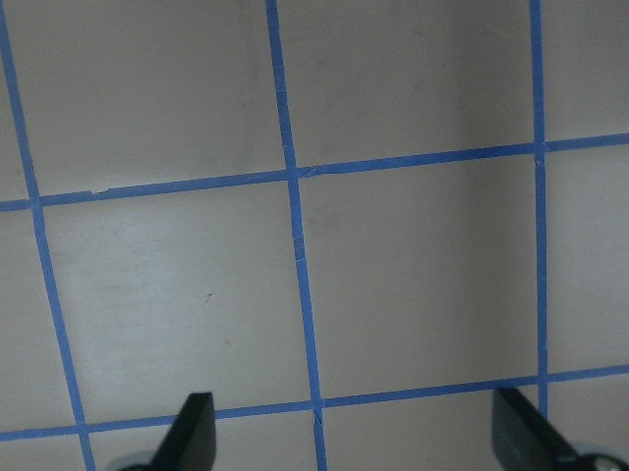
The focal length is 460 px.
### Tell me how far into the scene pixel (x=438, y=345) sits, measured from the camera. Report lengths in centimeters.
About 47.1 centimeters

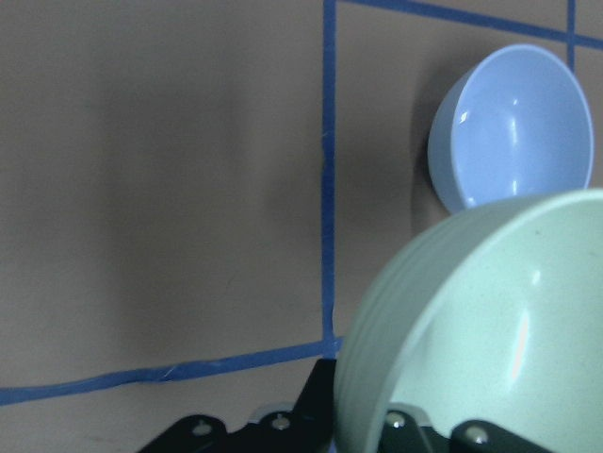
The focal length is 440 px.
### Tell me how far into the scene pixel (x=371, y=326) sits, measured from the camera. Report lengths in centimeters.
About 12.1 centimeters

